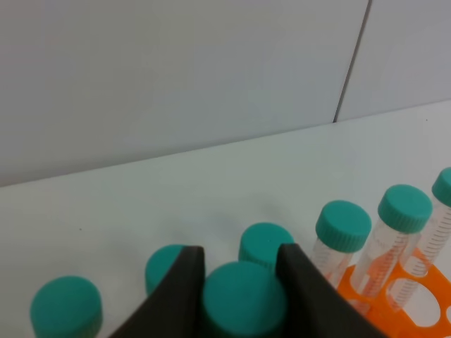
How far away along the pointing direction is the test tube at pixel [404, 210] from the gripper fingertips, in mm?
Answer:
Close to 44 millimeters.
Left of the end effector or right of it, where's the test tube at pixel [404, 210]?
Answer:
That's right.
